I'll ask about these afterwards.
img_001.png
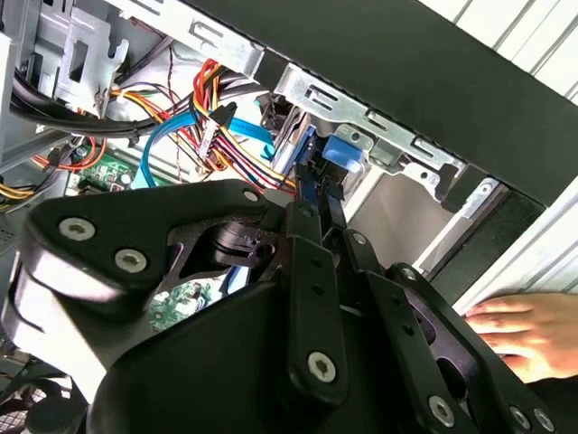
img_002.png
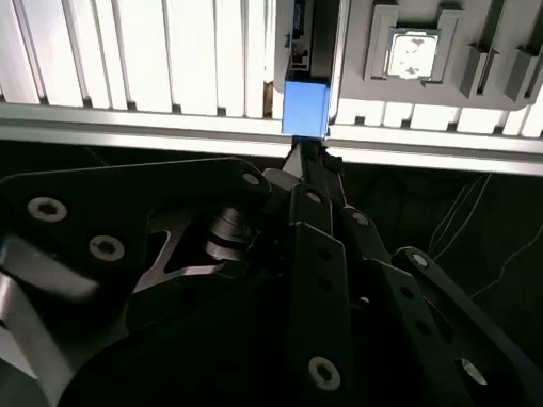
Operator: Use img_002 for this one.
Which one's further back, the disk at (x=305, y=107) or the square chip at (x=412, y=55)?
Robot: The square chip
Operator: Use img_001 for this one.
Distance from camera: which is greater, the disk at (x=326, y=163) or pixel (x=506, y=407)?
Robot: The disk at (x=326, y=163)
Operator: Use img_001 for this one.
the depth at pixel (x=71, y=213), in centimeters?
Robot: About 7.1 cm
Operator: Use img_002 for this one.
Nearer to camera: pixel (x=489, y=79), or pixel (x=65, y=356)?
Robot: Pixel (x=65, y=356)
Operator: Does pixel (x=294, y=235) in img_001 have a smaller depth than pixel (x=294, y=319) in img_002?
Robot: No
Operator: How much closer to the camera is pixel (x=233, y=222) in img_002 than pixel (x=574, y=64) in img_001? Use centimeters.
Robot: 18.0 cm
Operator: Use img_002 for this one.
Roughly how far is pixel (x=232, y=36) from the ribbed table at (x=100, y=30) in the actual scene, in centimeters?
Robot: About 10.6 cm
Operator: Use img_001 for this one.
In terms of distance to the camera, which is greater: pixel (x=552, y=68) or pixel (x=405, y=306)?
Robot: Pixel (x=552, y=68)
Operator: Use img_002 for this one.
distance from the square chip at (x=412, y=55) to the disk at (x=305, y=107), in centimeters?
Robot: About 15.9 cm
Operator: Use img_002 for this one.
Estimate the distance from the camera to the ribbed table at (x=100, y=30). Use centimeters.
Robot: About 33.7 cm
